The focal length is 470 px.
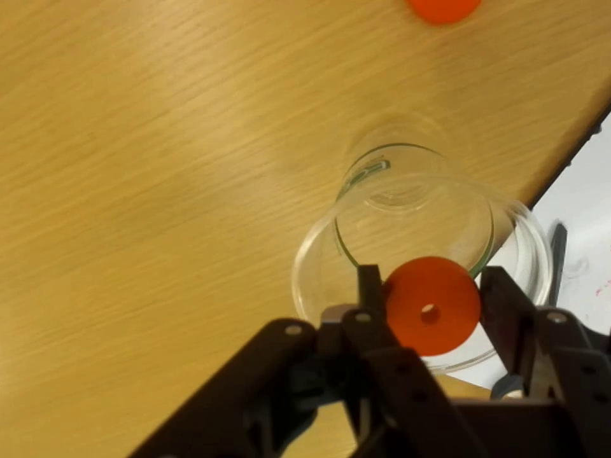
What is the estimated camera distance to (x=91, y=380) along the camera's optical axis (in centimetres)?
37.6

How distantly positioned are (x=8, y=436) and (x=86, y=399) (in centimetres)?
9.7

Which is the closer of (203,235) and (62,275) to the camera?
(203,235)

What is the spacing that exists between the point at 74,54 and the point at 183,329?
186mm

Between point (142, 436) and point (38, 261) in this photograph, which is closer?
point (38, 261)

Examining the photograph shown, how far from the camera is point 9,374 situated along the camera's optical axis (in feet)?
1.25

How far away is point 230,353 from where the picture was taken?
346 mm

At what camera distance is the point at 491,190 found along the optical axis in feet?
0.85

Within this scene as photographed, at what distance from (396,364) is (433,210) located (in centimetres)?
18.7

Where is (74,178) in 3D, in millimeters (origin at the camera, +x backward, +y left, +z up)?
(-282, 132, 29)

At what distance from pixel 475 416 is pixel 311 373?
0.04 metres

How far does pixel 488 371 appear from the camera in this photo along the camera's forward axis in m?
0.33

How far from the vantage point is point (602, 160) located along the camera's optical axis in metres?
0.24

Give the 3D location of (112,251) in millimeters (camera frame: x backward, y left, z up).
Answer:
(-307, 121, -14)

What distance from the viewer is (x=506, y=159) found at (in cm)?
24.9

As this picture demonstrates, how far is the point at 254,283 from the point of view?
0.31 metres

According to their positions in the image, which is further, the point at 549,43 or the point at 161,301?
the point at 161,301
